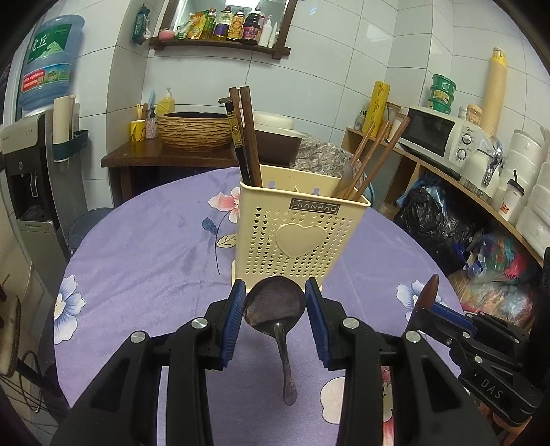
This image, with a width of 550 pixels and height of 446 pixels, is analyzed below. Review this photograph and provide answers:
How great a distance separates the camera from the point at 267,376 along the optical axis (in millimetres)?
184

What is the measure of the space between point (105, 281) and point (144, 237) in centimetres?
10.9

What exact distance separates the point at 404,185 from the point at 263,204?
1148mm

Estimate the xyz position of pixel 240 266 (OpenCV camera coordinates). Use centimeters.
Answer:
(-4.2, 4.3, 24.8)

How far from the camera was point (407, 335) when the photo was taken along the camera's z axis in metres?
0.063

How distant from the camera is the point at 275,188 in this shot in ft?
0.848

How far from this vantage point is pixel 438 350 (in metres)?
0.225

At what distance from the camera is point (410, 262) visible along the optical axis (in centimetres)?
40.7

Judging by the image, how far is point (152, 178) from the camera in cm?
95.2

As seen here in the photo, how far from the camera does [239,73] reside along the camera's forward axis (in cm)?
90.2

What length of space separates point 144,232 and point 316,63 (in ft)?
4.109

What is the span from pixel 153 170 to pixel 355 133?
49.30 inches

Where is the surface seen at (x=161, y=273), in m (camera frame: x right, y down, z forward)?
(-0.160, 0.061, 0.261)

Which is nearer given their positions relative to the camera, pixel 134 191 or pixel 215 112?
pixel 134 191

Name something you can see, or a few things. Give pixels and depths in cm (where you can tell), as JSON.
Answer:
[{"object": "metal spoon", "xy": [274, 307], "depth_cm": 10.3}, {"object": "purple flowered cloth", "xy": [144, 247], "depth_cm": 29.0}, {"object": "microwave", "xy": [440, 137], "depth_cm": 66.4}, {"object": "cream utensil caddy", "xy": [296, 237], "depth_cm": 22.6}, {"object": "woven basket", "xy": [196, 129], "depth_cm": 67.6}, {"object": "water dispenser", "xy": [38, 144]}]

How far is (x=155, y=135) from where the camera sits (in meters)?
0.860

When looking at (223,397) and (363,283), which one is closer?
(223,397)

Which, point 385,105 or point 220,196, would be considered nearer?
point 220,196
